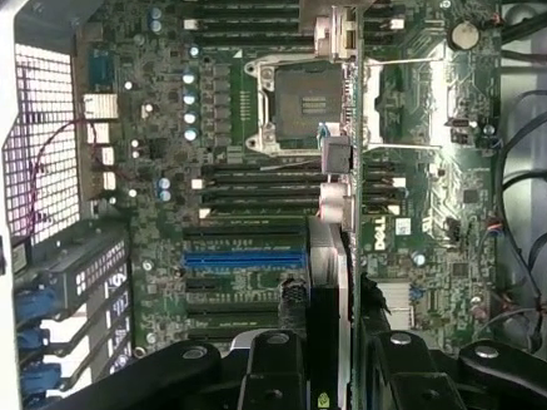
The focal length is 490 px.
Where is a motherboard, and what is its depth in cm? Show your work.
Location: (225, 97)
Endpoints: (91, 164), (491, 162)
Apparent size = sqrt((491 - 91)^2 + (164 - 162)^2) = 400 px
True size: about 29.9 cm
Distance = focal length * true size / apparent size = 490 * 29.9 / 400 = 36.6 cm
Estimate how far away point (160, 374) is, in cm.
9.1
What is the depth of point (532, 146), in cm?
39.4
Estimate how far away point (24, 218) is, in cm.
25.0
